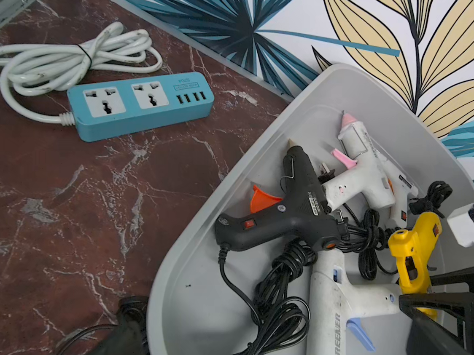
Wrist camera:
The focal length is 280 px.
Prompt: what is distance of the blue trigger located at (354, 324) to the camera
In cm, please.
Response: 33.9 cm

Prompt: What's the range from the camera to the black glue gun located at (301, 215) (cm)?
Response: 33.0 cm

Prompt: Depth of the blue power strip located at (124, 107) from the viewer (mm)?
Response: 318 mm

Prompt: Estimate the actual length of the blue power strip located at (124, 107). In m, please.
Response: 0.157 m

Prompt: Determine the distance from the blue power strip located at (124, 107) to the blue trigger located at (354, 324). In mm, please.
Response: 357 mm

